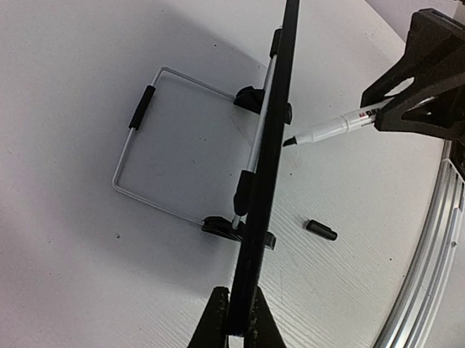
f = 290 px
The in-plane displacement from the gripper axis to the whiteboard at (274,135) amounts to 9 mm to the right and 57 mm up.
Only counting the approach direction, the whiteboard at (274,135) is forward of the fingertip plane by 10 mm.
